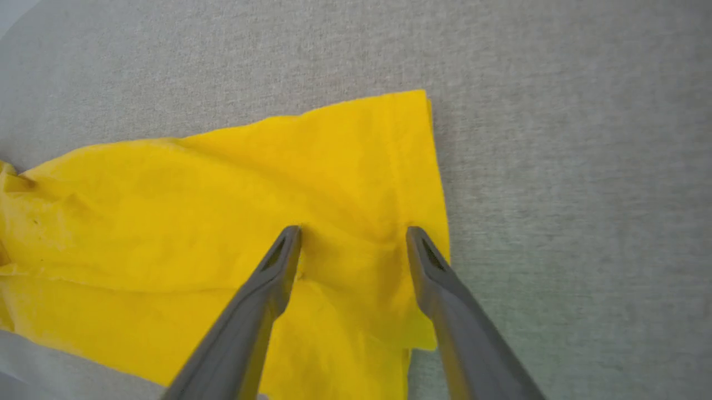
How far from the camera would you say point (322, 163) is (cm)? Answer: Around 12.5 centimetres.
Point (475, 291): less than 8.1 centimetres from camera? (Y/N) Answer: N.
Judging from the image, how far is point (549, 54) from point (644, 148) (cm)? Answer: Around 5.2 centimetres.
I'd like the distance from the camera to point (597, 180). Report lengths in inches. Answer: Around 3.9 inches.
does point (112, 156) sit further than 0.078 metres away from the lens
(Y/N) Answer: Y.
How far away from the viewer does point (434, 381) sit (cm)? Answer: Around 11.1 centimetres.
